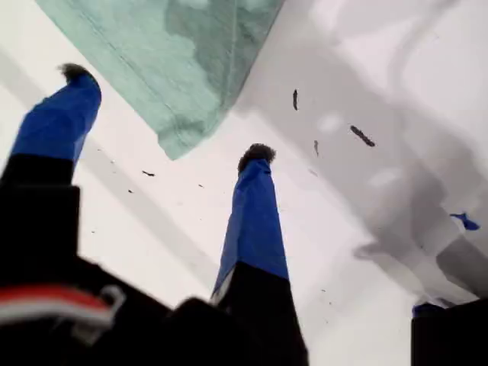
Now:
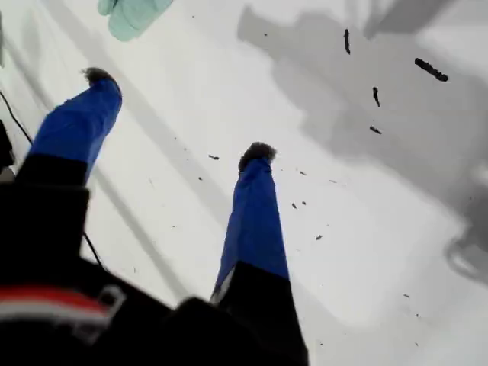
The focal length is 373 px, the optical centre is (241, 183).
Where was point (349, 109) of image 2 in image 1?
[292, 153]
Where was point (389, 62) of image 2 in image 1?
[329, 124]
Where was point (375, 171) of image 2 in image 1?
[311, 202]
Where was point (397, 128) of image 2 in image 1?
[332, 173]
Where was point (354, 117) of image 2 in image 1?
[296, 159]
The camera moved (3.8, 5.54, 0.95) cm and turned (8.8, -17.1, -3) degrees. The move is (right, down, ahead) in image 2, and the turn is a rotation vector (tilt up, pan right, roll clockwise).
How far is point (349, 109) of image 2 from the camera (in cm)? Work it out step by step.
Match in image 1: (292, 153)
Lens distortion: small
Without the rotation = (292, 153) rotated by (-8.8, 17.1, 3) degrees = (414, 217)
Shift in y = 217 - 109 = 108 px
Pixels from centre = 217 - 183 = 34 px
Depth = (focal length * move down - pixels from centre * move ahead) / shift = (373 * 5.54 - 34 * 0.95) / 108 = (2066.42 - 32.3) / 108 = 2034.12 / 108 = 18.8 cm
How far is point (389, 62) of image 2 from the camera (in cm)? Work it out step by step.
Match in image 1: (329, 124)
Lens distortion: small
Without the rotation = (329, 124) rotated by (-8.8, 17.1, 3) degrees = (460, 187)
Shift in y = 187 - 62 = 125 px
Pixels from centre = 187 - 183 = 4 px
Depth = (focal length * move down - pixels from centre * move ahead) / shift = (373 * 5.54 - 4 * 0.95) / 125 = (2066.42 - 3.8) / 125 = 2062.62 / 125 = 16.5 cm
